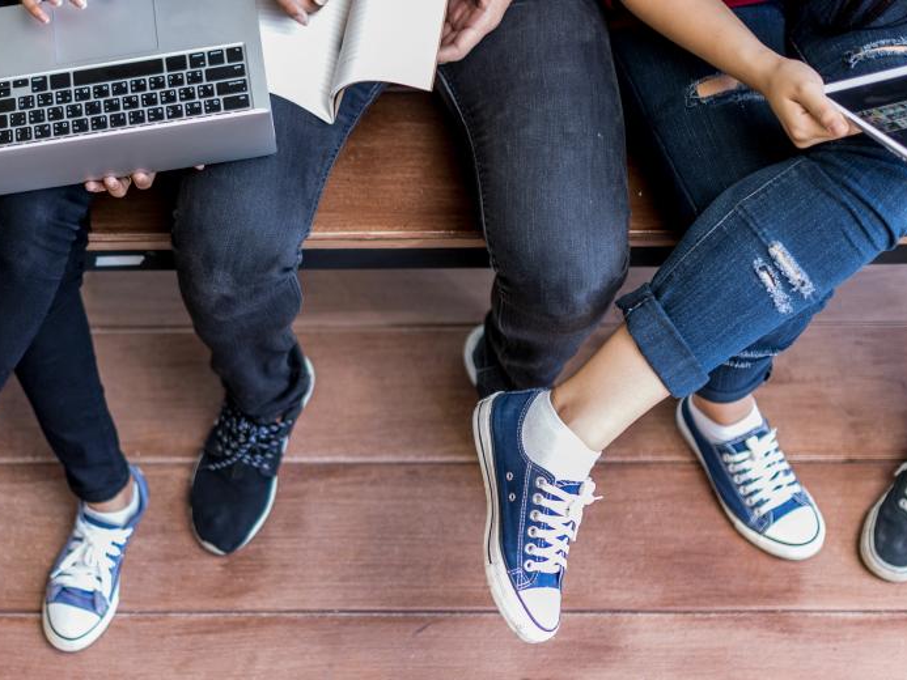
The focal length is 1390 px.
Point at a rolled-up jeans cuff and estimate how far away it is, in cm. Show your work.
Position in the image: (661, 344)
Opposite edges: (628, 293), (691, 392)
Size in pixels = √((691 - 628)² + (392 - 293)²) = 117 px
Real size ≈ 11.7 cm
Depth = focal length · real size / size in pixels = 1390 · 11.7 / 117 = 139.0 cm
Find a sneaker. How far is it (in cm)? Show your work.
Position in the image: (525, 519)
Opposite edges: (507, 394), (538, 642)
Size in pixels = √((538 - 507)² + (642 - 394)²) = 250 px
Real size ≈ 26.6 cm
Depth = focal length · real size / size in pixels = 1390 · 26.6 / 250 = 147.9 cm
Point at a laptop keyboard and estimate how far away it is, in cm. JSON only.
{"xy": [111, 94], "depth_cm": 134.4}
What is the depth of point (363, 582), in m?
1.654
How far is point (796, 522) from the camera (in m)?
1.643
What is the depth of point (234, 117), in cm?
128.9
